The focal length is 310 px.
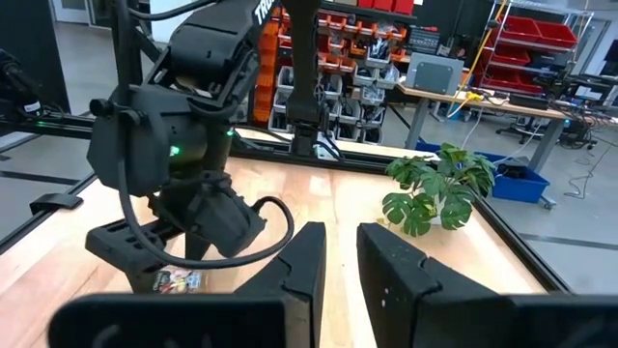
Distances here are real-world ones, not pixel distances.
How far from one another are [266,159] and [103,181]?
0.469m

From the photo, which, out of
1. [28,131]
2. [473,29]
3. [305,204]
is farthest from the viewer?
[473,29]

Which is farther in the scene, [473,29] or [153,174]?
[473,29]

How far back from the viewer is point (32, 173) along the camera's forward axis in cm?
199.6

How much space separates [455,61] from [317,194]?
1908 millimetres

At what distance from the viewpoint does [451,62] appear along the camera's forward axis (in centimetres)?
206.4

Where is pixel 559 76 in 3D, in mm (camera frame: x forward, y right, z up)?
(3243, 2613, 1029)

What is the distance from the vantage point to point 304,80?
22.46 inches

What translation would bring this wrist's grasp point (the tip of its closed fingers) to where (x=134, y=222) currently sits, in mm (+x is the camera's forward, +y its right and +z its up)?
(125, -143, -18)

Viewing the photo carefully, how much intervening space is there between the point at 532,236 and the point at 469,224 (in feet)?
6.583

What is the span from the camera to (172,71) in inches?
10.81

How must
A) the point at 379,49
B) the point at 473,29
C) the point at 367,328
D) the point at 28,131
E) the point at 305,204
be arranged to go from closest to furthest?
the point at 367,328 → the point at 305,204 → the point at 28,131 → the point at 379,49 → the point at 473,29

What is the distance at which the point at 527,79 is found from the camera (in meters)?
3.569

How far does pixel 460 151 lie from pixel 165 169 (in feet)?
1.568

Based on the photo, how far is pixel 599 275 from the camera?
6.063 feet

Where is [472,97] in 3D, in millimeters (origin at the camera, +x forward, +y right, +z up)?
(2182, 1138, 546)

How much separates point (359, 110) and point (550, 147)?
1.769 meters

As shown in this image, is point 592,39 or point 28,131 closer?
point 28,131

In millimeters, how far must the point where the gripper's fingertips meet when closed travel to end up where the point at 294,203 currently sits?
453

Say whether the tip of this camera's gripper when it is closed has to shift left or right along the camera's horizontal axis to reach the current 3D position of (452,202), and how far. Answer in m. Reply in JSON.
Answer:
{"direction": "right", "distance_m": 0.212}

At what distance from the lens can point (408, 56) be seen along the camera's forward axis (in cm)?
233.3

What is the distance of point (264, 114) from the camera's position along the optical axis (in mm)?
2588

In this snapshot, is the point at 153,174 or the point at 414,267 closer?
the point at 414,267

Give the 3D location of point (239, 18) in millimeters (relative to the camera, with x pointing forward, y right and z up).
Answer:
(292, -67, 146)

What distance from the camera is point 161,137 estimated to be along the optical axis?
0.217 m

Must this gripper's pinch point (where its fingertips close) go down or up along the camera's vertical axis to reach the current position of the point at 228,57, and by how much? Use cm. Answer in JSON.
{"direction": "up", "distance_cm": 11.9}

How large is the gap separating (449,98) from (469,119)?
205.9 cm
